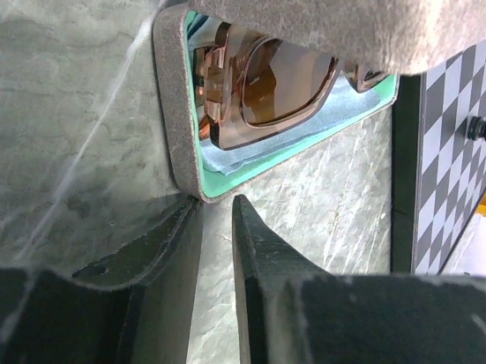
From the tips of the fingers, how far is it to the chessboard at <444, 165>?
0.267 meters
